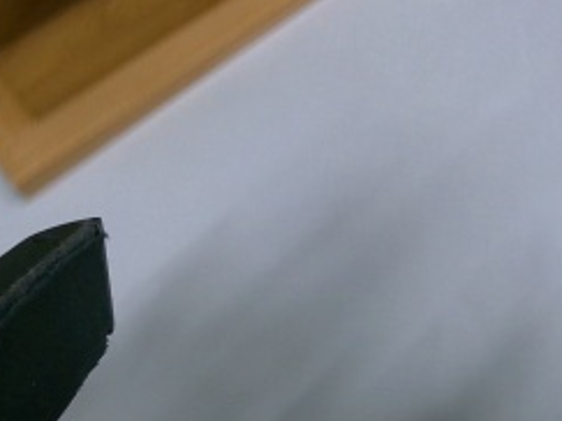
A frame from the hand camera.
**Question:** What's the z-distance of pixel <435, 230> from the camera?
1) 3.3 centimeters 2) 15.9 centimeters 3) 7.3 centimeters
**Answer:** 2

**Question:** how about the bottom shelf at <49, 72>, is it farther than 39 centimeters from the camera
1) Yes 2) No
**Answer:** 2

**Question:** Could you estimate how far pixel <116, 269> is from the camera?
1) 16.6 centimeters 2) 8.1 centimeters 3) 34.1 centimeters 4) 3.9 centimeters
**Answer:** 1

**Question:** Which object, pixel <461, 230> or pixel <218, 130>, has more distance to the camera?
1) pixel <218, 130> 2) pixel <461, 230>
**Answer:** 1

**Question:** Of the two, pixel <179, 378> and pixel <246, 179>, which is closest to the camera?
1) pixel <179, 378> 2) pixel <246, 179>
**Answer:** 1

